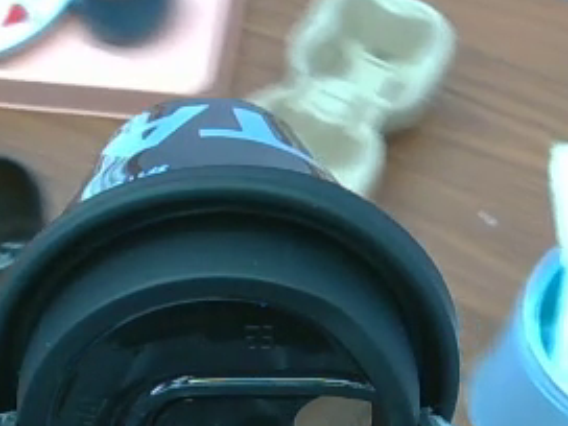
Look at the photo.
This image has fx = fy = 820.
Input: dist the spot at pixel (512, 170) to the spot at pixel (172, 372) in cm? No need to be exact. Just the number.
Output: 56
Input: please estimate depth for the spot at pixel (172, 372)
Use cm. No need to be exact. Just the number.
Output: 13
Input: How far off is the spot at pixel (314, 205) from whoever took this picture in cm? No need to be exact. Just the number.
Output: 13
Input: Estimate the distance between the camera and the spot at pixel (130, 82). Use cm. No need to be exact. Just the number.
Output: 68
